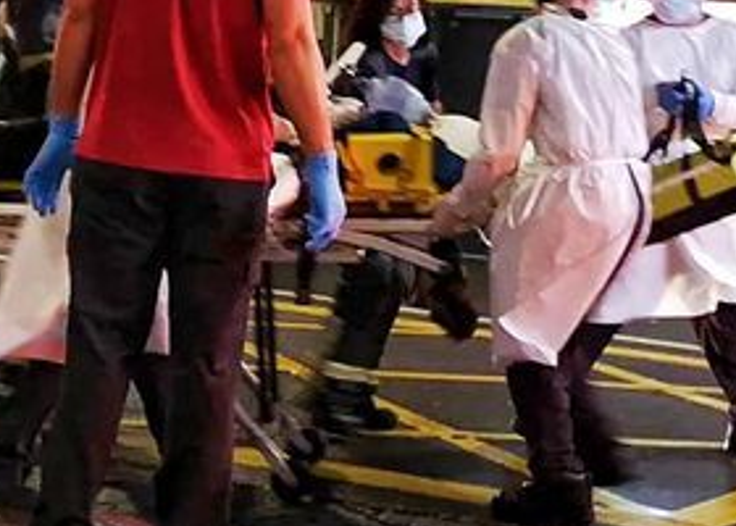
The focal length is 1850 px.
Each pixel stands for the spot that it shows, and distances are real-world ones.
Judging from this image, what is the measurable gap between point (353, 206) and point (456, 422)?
1.90 m

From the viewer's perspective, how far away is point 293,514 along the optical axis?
6057 millimetres

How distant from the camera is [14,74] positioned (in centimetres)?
622

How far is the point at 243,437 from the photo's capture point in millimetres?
6596

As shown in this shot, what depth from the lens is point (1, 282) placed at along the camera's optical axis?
18.0 feet

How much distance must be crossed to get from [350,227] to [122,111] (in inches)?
72.0

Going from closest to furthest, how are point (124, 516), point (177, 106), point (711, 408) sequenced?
point (177, 106), point (124, 516), point (711, 408)

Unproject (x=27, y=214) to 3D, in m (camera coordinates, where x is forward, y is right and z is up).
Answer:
(5.37, -0.99, 0.14)

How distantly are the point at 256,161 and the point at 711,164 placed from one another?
288cm

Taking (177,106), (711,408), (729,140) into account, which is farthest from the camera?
(711,408)

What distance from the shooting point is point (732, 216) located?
7198 millimetres

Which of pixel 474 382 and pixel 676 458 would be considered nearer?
pixel 676 458

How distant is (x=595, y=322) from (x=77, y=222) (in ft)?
8.41

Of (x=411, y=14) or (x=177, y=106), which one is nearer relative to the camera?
(x=177, y=106)

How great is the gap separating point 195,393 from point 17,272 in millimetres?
1116

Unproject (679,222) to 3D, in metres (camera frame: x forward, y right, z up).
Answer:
(6.85, 1.15, 0.15)

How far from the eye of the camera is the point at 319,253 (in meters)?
5.59

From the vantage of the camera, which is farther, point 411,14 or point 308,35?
point 411,14

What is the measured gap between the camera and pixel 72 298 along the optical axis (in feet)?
14.6

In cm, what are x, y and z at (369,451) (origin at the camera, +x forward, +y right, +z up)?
(725, 1, -73)

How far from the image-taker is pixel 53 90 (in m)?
4.56

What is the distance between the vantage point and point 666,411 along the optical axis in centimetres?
829

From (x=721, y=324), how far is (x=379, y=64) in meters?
1.71
